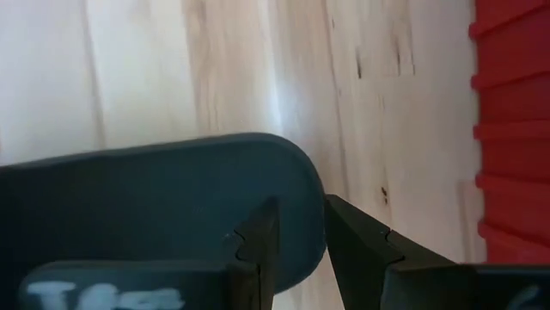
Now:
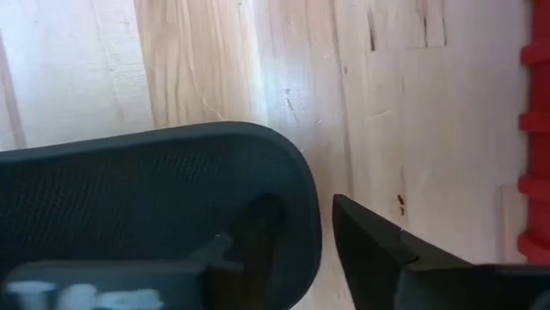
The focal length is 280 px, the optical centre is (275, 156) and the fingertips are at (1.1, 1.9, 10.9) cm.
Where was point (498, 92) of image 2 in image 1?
[456, 110]
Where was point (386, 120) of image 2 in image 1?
[371, 130]
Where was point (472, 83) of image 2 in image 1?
[435, 102]
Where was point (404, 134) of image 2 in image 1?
[385, 141]
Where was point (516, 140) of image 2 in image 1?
[472, 147]
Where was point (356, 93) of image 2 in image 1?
[348, 109]
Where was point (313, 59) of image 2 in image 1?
[315, 85]
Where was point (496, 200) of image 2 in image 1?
[458, 192]
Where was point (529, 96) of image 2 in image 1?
[480, 112]
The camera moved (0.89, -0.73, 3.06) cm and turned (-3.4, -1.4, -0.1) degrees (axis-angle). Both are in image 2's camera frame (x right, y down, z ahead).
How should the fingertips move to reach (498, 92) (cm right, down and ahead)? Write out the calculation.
Same point in image 1: (456, 110)
Lens distortion: small
Corrected for the turn = (456, 110) rotated by (3.4, 1.4, 0.1) degrees = (468, 92)
Shift in x = 468 - 498 = -30 px
Pixels from centre = 468 - 275 = 193 px
Depth = (focal length * move right - pixels from centre * move ahead) / shift = (280 * 0.89 - 193 * 3.06) / (-30) = (249.2 - 590.58) / (-30) = -341.38 / (-30) = 11.4 cm
Right of the camera = (x - centre x) * depth / focal length = (498 - 275) * 11.4 / 280 = 9.1 cm
Down from the camera = (y - centre y) * depth / focal length = (92 - 156) * 11.4 / 280 = -2.6 cm
Offset = (right, down, depth) - fingertips = (9.1, -2.6, 11.4) - (1.1, 1.9, 10.9) = (8.0, -4.5, 0.5) cm
Is that point where the fingertips would close? no
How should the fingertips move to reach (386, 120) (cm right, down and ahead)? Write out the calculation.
Same point in image 1: (371, 130)
Lens distortion: small
Corrected for the turn = (371, 130) rotated by (3.4, 1.4, 0.1) degrees = (380, 113)
Shift in y = 113 - 120 = -7 px, too small to triangulate
Estimated depth: about 10.4 cm
Right of the camera = (x - centre x) * depth / focal length = (386 - 275) * 10.4 / 280 = 4.1 cm
Down from the camera = (y - centre y) * depth / focal length = (120 - 156) * 10.4 / 280 = -1.3 cm
Offset = (right, down, depth) - fingertips = (4.1, -1.3, 10.4) - (1.1, 1.9, 10.9) = (3.0, -3.2, -0.5) cm
Is that point where the fingertips would close? no
